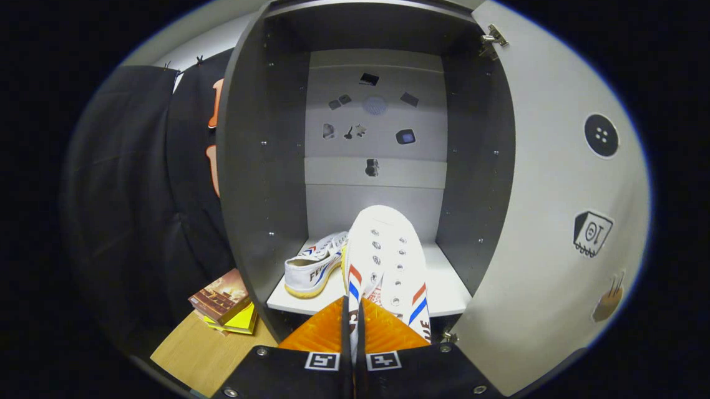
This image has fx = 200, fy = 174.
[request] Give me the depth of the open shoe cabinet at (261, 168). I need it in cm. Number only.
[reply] 27.4
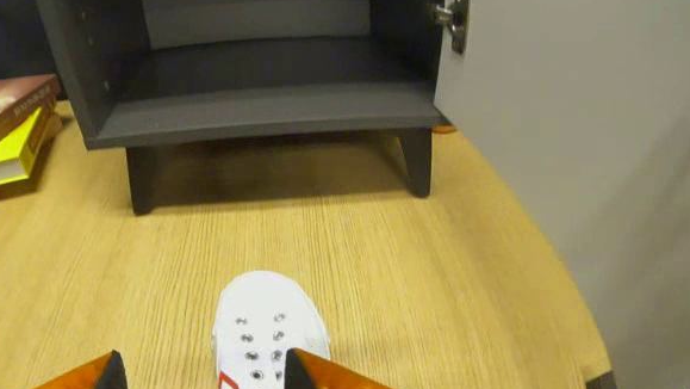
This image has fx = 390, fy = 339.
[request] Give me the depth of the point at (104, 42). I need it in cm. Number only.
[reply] 15.4
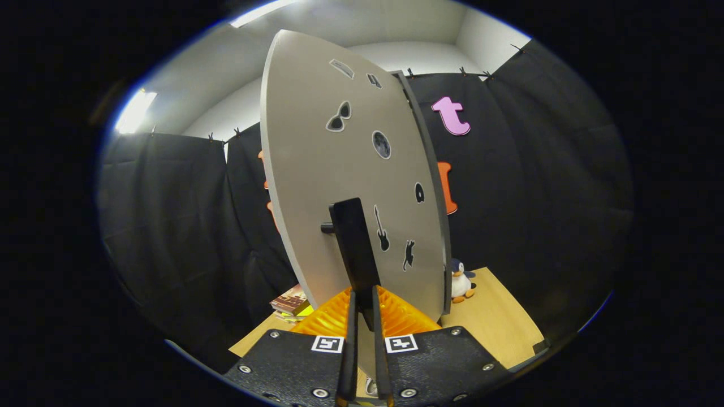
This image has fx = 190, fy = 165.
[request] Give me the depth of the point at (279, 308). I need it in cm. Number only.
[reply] 30.3
